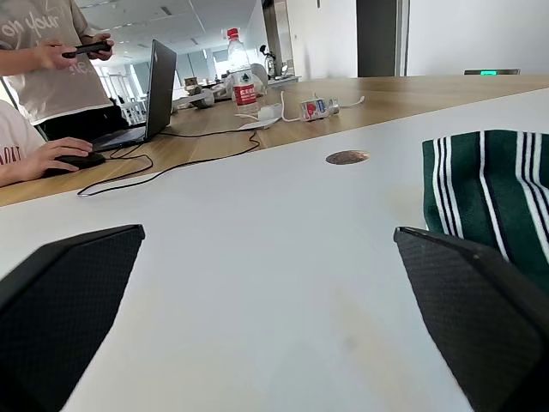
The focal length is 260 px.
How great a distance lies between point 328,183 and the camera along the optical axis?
259 mm

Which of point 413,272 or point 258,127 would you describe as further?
point 258,127

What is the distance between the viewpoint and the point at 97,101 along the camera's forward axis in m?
1.004

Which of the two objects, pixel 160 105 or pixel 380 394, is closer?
pixel 380 394

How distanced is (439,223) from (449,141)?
50 millimetres

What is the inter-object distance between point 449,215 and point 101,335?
178 millimetres

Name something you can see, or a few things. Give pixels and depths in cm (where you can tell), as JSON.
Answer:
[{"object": "laptop", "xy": [159, 86]}, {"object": "bottle", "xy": [242, 82], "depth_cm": 73.9}]

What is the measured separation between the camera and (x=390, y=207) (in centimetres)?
20.3

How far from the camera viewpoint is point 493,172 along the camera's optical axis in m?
0.140

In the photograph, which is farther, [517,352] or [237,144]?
[237,144]

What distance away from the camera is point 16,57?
0.759m

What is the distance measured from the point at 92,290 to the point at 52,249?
1.5 centimetres

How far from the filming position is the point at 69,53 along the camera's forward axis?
0.820 metres

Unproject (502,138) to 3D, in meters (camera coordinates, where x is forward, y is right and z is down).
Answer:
(0.133, 0.117, -0.042)

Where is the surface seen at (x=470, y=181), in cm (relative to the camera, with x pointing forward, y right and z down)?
(14.7, 11.1, -2.2)

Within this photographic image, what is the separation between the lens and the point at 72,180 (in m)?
0.456

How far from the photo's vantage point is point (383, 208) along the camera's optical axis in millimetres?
204

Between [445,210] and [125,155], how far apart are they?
0.611 meters
